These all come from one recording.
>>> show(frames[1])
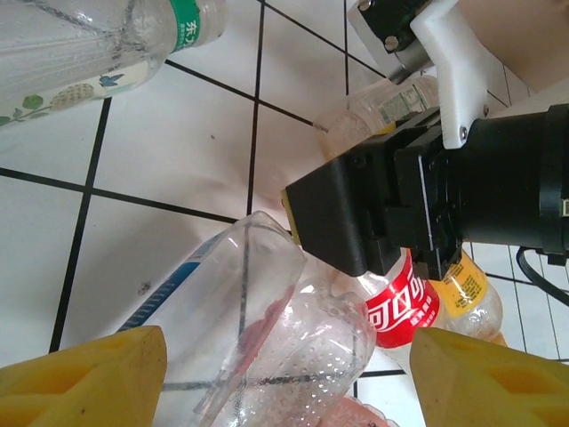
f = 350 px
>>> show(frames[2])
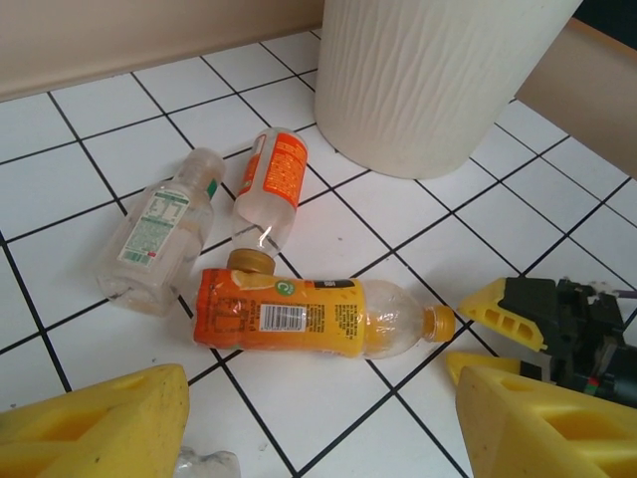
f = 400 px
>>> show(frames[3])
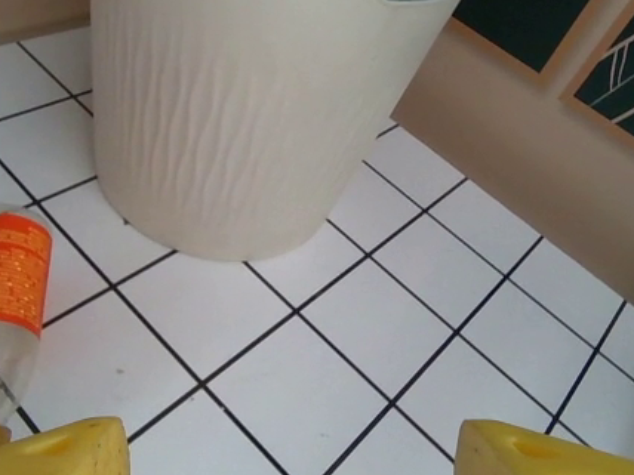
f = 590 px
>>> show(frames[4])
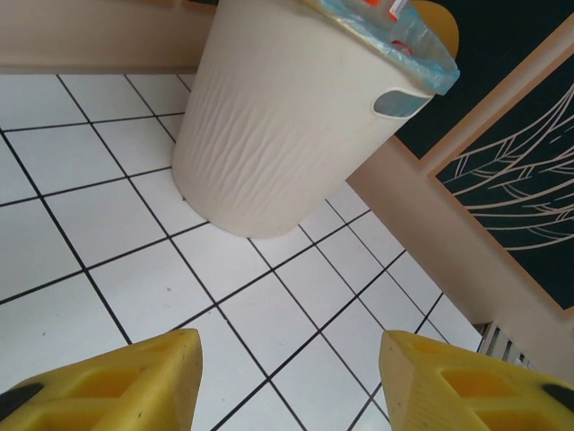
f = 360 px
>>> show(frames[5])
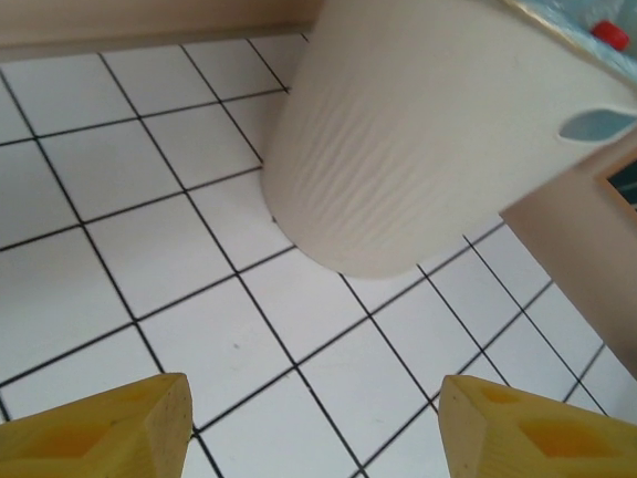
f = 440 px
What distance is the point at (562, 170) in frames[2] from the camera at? 53.3 centimetres
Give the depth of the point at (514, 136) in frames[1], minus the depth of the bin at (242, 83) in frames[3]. -20.5 centimetres
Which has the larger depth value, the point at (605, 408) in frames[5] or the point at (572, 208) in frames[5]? the point at (572, 208) in frames[5]
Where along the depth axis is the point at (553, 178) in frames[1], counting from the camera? 12.3 centimetres
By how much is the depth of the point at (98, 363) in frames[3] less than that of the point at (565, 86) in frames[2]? 23.7 centimetres
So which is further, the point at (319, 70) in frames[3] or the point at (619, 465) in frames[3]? the point at (319, 70) in frames[3]
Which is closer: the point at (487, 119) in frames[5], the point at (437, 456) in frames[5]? the point at (487, 119) in frames[5]
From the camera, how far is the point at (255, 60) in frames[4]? 31.7 centimetres
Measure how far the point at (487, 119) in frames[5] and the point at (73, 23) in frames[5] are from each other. 45.5 centimetres
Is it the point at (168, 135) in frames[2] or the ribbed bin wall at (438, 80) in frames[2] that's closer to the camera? the ribbed bin wall at (438, 80) in frames[2]
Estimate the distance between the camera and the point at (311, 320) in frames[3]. 46.2 centimetres
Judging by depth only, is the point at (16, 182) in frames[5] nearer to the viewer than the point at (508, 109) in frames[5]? no
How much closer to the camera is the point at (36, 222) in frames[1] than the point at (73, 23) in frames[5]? 29.8 centimetres
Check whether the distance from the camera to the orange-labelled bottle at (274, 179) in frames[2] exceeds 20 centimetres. yes
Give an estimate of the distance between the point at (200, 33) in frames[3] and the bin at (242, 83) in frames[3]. 3.7 centimetres
